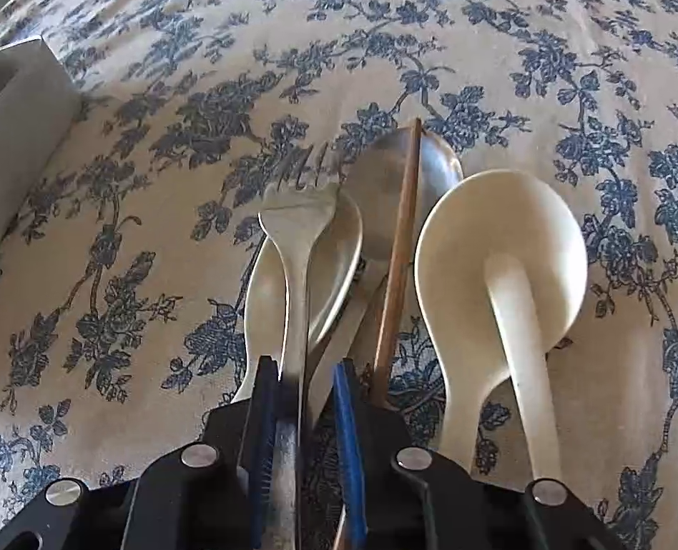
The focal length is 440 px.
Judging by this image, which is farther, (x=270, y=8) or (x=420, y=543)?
(x=270, y=8)

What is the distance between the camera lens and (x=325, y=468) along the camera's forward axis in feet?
0.399

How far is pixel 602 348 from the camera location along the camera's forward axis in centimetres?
12.5

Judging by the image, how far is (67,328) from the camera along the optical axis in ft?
0.511

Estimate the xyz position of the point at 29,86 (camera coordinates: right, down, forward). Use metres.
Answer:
(-0.168, -0.104, 0.182)

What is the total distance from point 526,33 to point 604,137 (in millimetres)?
86

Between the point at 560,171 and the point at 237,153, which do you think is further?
the point at 237,153

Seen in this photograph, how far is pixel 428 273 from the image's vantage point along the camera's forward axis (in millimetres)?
126

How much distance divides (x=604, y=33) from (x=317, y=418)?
263 millimetres

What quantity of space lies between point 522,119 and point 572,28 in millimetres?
102

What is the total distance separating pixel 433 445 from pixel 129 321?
0.116m

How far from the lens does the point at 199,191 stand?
17.9 centimetres

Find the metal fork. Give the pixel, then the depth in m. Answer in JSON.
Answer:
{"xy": [290, 327], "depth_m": 0.136}

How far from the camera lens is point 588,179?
0.512 feet

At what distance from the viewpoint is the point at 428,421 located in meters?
0.124

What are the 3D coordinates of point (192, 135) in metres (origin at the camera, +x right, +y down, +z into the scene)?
(-0.070, -0.067, 0.196)

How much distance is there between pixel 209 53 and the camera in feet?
0.759

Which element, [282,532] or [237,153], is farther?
[237,153]
